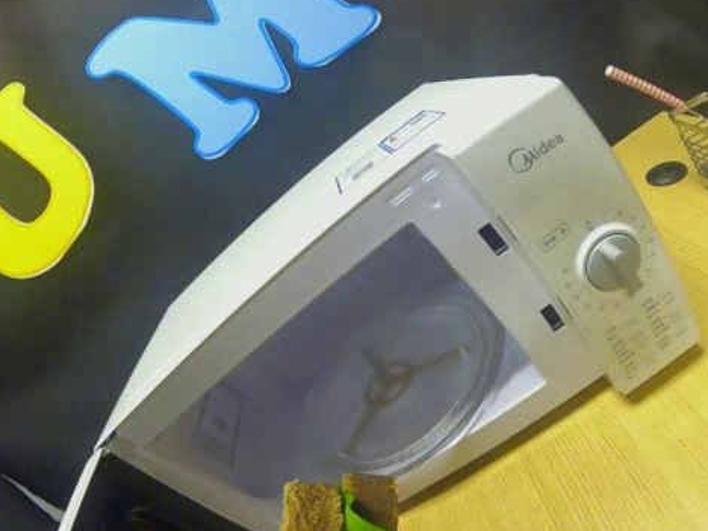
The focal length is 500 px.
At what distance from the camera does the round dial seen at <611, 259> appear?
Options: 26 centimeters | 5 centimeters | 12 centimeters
26 centimeters
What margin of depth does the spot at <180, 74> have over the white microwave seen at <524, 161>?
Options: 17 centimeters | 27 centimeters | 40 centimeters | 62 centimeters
40 centimeters
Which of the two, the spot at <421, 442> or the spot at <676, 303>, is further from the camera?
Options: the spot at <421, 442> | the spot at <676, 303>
the spot at <421, 442>
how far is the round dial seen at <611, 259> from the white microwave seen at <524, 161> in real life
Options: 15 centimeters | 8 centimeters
8 centimeters
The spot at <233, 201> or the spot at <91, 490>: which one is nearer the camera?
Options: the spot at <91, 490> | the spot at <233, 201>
the spot at <91, 490>
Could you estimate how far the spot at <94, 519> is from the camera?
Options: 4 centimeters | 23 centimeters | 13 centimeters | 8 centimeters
23 centimeters
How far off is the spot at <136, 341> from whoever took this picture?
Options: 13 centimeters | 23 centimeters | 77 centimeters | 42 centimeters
77 centimeters
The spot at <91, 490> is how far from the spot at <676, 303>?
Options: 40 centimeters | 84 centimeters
40 centimeters
